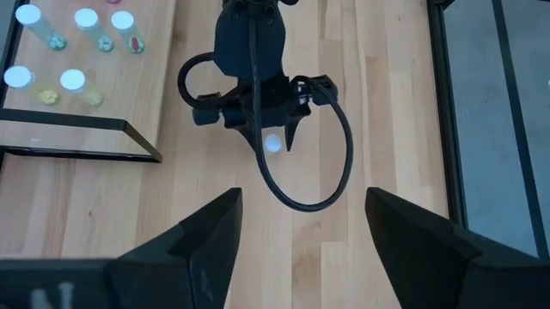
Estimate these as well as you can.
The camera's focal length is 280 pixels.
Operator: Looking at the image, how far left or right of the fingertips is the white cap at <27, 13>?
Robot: Left by 31.0 cm
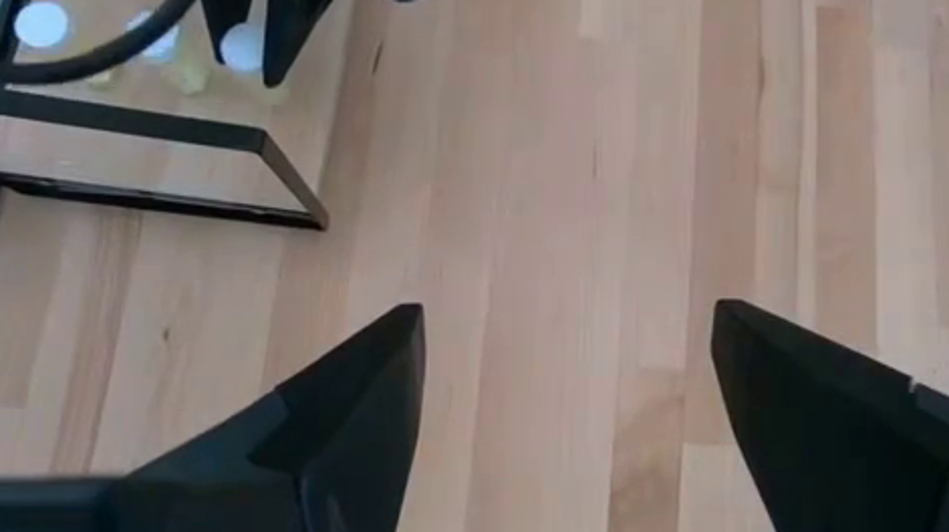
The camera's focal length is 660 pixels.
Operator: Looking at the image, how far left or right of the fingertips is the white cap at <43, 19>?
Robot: Left by 26.2 cm
